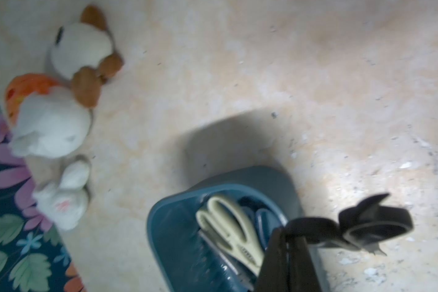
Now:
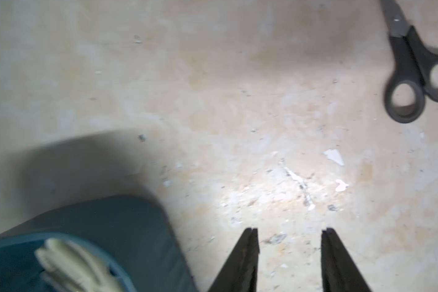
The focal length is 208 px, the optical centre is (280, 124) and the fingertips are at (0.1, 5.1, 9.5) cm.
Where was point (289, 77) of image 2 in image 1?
[417, 39]
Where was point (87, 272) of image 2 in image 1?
[235, 229]
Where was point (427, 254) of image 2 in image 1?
out of view
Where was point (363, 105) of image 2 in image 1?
out of view
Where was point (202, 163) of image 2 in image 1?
[326, 135]
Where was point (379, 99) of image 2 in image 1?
out of view
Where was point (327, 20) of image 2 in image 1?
out of view
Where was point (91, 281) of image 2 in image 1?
[238, 238]
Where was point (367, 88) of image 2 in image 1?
out of view
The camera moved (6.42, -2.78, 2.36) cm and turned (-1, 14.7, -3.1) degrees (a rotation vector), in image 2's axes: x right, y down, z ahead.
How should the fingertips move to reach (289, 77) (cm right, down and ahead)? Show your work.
Same point in image 1: (417, 39)
Lens distortion: small
With the camera's turn undone = (417, 39) rotated by (1, -14.7, 3.1) degrees = (355, 51)
Parallax in x = 355 - 289 = 66 px
Pixels from centre = 355 - 280 = 75 px
Depth = (focal length · move right - pixels from centre · move ahead) / parallax = (208 · 6.42 - 75 · 2.36) / 66 = (1335.36 - 177) / 66 = 1158.36 / 66 = 17.6 cm
Right of the camera ≈ 0.7 cm
Down from the camera ≈ -3.7 cm
From the fingertips = (right, down, depth) - fingertips = (0.7, -3.7, 17.6) - (0.1, 5.1, 9.5) = (0.6, -8.8, 8.1) cm
Between the fingers? no
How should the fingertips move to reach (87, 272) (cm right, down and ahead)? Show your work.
Same point in image 1: (235, 229)
Lens distortion: small
With the camera's turn undone = (235, 229) rotated by (1, -14.7, 3.1) degrees = (169, 230)
Parallax in x = 169 - 87 = 82 px
Pixels from centre = 169 - 280 = -111 px
Depth = (focal length · move right - pixels from centre · move ahead) / parallax = (208 · 6.42 - (-111) · 2.36) / 82 = (1335.36 - (-261.96)) / 82 = 1597.32 / 82 = 19.5 cm
Right of the camera ≈ -18.3 cm
Down from the camera ≈ 13.0 cm
From the fingertips = (right, down, depth) - fingertips = (-18.3, 13.0, 19.5) - (0.1, 5.1, 9.5) = (-18.4, 7.9, 10.0) cm
Between the fingers? no
